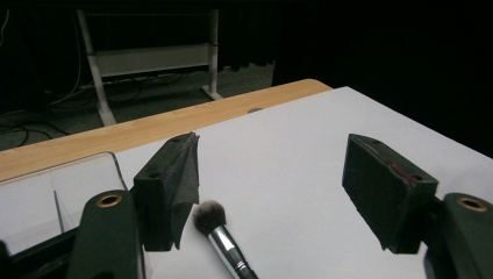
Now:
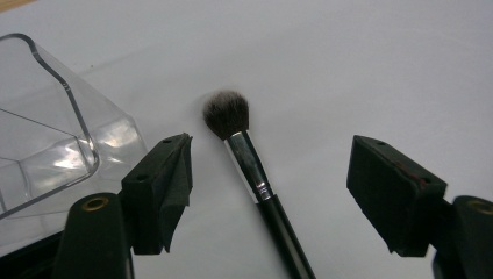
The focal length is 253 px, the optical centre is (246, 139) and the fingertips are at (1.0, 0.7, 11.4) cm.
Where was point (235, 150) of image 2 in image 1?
[217, 239]
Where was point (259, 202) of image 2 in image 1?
[240, 278]
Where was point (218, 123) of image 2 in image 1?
[204, 222]
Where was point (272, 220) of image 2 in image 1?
out of view
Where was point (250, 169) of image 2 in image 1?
[230, 251]
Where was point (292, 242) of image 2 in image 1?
out of view
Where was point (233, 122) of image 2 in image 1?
[214, 219]
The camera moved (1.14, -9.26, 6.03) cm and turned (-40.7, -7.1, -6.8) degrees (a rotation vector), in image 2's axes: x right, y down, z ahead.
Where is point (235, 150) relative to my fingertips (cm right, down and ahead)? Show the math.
In image 1: (217, 239)
Lens distortion: small
Corrected for the turn = (217, 239) rotated by (40.7, 7.1, 6.8) degrees = (250, 49)
Parallax in y = 49 - 150 = -101 px
Pixels from centre = 49 - 139 = -90 px
Depth = (focal length * move down - pixels from centre * move ahead) / parallax = (253 * (-9.26) - (-90) * 6.03) / (-101) = (-2342.78 - (-542.7)) / (-101) = -1800.08 / (-101) = 17.8 cm
Right of the camera = (x - centre x) * depth / focal length = (235 - 246) * 17.8 / 253 = -0.8 cm
Down from the camera = (y - centre y) * depth / focal length = (150 - 139) * 17.8 / 253 = 0.8 cm
From the fingertips = (right, down, depth) - fingertips = (-0.8, 0.8, 17.8) - (1.0, 0.7, 11.4) = (-1.8, 0.1, 6.4) cm
Would the fingertips close on that exact spot? no
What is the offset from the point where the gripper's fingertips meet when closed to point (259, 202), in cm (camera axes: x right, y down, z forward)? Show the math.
In image 1: (240, 278)
Lens distortion: small
Corrected for the turn = (240, 278) rotated by (40.7, 7.1, 6.8) degrees = (267, 86)
Parallax in y = 86 - 202 = -116 px
Pixels from centre = 86 - 139 = -53 px
Depth = (focal length * move down - pixels from centre * move ahead) / parallax = (253 * (-9.26) - (-53) * 6.03) / (-116) = (-2342.78 - (-319.59)) / (-116) = -2023.19 / (-116) = 17.4 cm
Right of the camera = (x - centre x) * depth / focal length = (259 - 246) * 17.4 / 253 = 0.9 cm
Down from the camera = (y - centre y) * depth / focal length = (202 - 139) * 17.4 / 253 = 4.3 cm
From the fingertips = (right, down, depth) - fingertips = (0.9, 4.3, 17.4) - (1.0, 0.7, 11.4) = (-0.1, 3.6, 6.0) cm
Would the fingertips close on that exact spot? no
